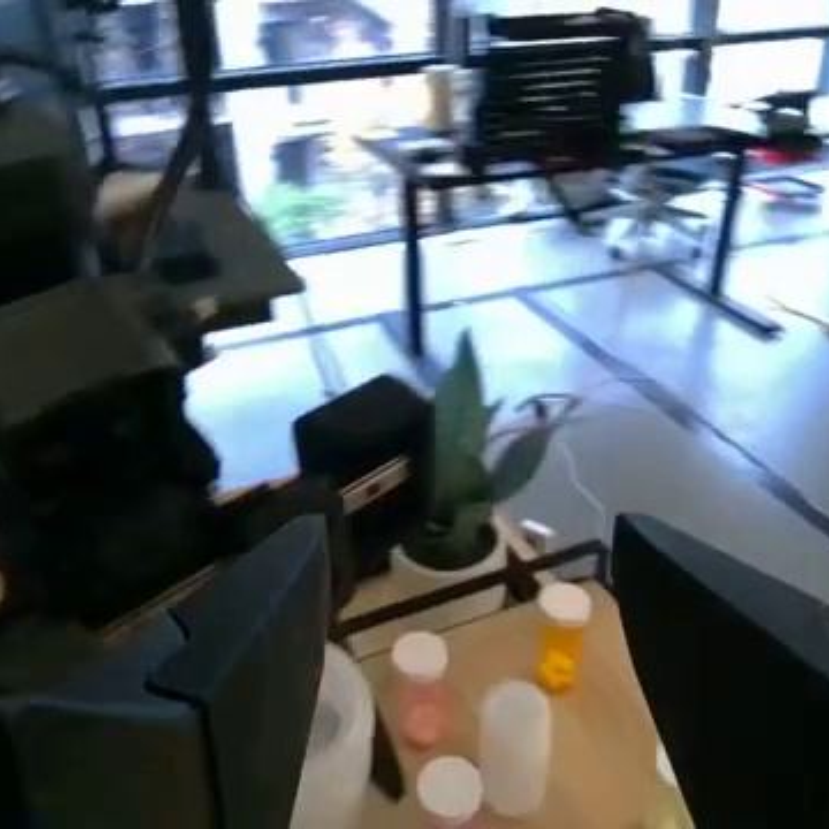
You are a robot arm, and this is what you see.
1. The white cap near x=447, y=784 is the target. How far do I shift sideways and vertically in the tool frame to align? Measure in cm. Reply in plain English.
To line the gripper up with the white cap near x=447, y=784 in its own frame, it should move 0.3 centimeters right and 19.1 centimeters down.
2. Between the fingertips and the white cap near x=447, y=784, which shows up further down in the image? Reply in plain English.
The white cap near x=447, y=784 is further down in the image.
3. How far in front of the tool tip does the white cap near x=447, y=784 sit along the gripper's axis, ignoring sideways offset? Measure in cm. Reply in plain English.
Measured along the approach axis, the fingertips are short of the white cap near x=447, y=784 by 13.5 centimeters.
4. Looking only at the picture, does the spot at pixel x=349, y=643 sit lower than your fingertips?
Yes.
